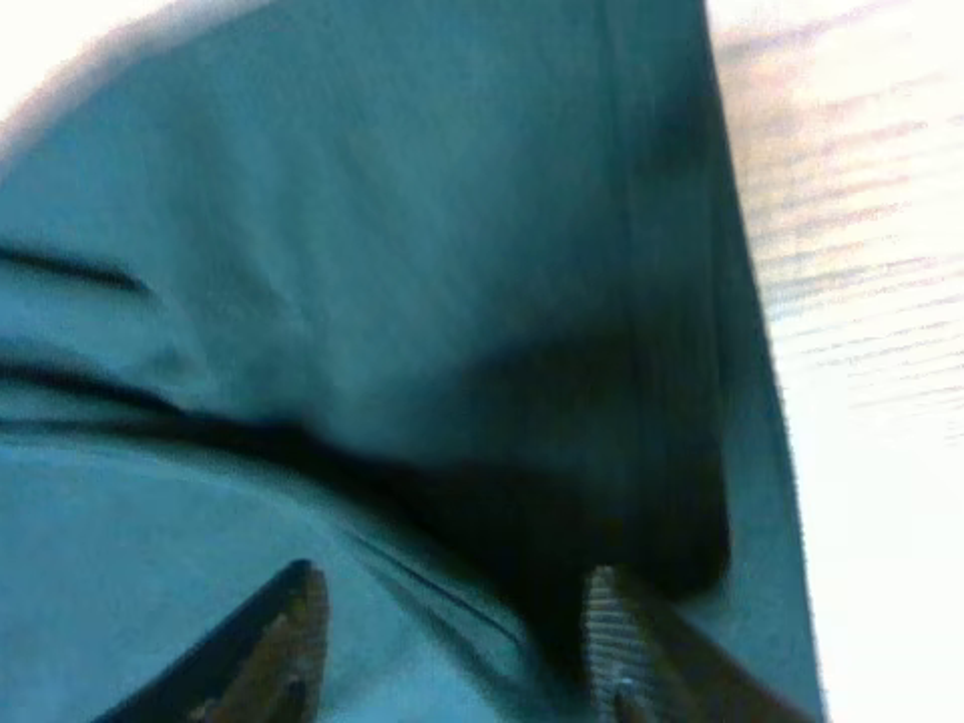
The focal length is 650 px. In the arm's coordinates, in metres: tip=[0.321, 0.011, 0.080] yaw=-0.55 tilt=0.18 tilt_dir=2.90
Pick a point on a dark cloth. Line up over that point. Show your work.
Dark cloth: pixel (330, 318)
Where the gripper would land: (511, 349)
Gap right in the picture ≈ -0.048 m
Gap up in the picture ≈ 0.006 m
Picture right, in the arm's axes = (cos(yaw), sin(yaw)) = (cos(-0.55), sin(-0.55)) = (0.853, -0.523)
Picture up, in the arm's axes = (-sin(yaw), cos(yaw)) = (0.523, 0.853)
Move = gap right × picture right + gap up × picture up = -0.048 × (0.853, -0.523) + 0.006 × (0.523, 0.853) = (-0.038, 0.030) m
New position = tip + move = (0.321, 0.011) + (-0.038, 0.030) = (0.283, 0.041) m
Distance to move = √((-0.038)² + 0.030²) = 0.048 m
Lined up before the move (within 0.02 m)? 0.048 ≥ 0.02, so no
